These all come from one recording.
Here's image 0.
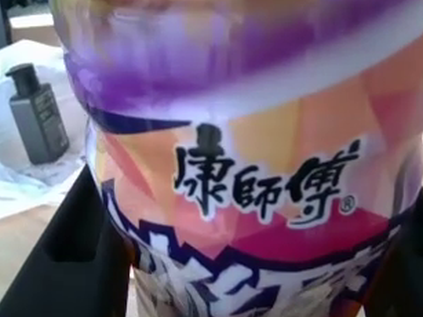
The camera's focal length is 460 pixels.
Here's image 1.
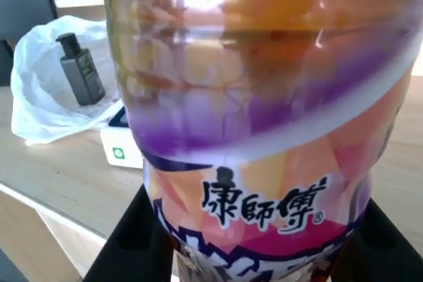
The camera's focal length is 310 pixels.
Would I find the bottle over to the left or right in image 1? Left.
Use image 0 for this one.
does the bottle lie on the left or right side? Left.
